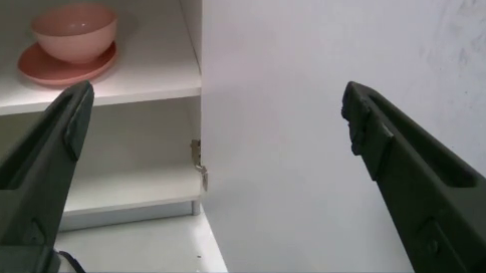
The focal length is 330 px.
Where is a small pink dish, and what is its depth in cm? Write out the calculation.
Pixel: (48, 70)
Endpoints: (17, 64), (111, 64)
Apparent span = 111 − 17 = 94 px
Physical span ≈ 15.3 cm
Distance from the camera = focal length × physical span ÷ apparent span = 330 × 15.3 ÷ 94 = 53.7 cm
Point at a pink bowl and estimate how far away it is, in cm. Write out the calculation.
Pixel: (85, 37)
Endpoints: (34, 33), (114, 33)
Apparent span = 114 − 34 = 80 px
Physical span ≈ 12.9 cm
Distance from the camera = focal length × physical span ÷ apparent span = 330 × 12.9 ÷ 80 = 53.2 cm
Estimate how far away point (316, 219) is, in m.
0.258
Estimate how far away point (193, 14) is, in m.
0.532
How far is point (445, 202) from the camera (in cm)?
7.1
